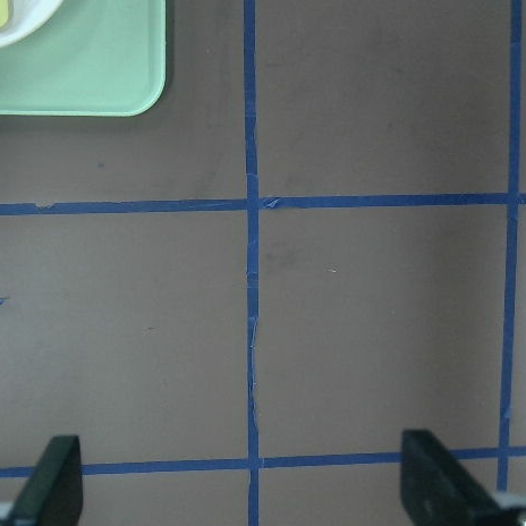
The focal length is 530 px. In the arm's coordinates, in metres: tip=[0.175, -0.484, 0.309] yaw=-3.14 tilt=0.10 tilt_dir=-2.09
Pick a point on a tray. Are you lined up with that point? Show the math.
Tray: at (94, 61)
Going straight down, the gripper lands at: (198, 313)
Error right in the image: about -0.086 m
Error up in the image: about 0.220 m
Image right, in the arm's axes = (cos(yaw), sin(yaw)) = (cos(-3.14), sin(-3.14)) = (-1.000, -0.002)
Image up, in the arm's axes = (-sin(yaw), cos(yaw)) = (0.002, -1.000)
Move = error right * image right + error up * image up = -0.086 * (-1.000, -0.002) + 0.220 * (0.002, -1.000) = (0.086, -0.220) m
Target = tip + move = (0.175, -0.484) + (0.086, -0.220) = (0.261, -0.704) m
Length of the move = sqrt(0.086^2 + (-0.220)^2) = 0.236 m
Lined up (within 0.02 m)? 0.236 >= 0.02, so no
